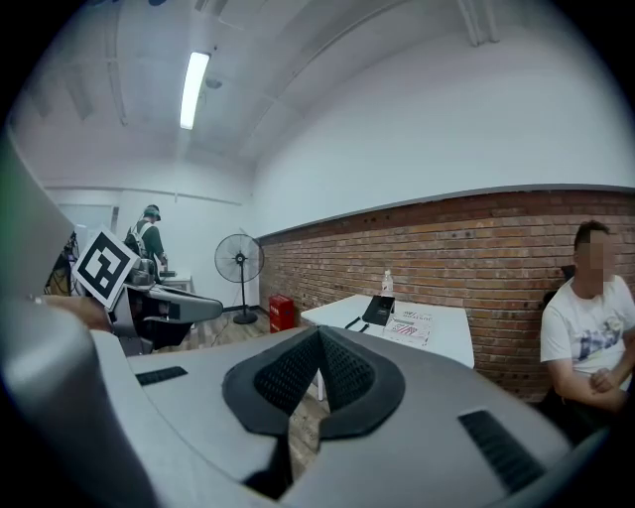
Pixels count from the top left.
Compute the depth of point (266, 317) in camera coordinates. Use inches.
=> 99 in
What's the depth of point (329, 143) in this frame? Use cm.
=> 133 cm
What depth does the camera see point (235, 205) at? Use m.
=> 2.72 m
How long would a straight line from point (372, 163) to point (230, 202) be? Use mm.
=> 2730 mm
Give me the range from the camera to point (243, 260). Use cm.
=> 232 cm
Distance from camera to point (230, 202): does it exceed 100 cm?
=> yes
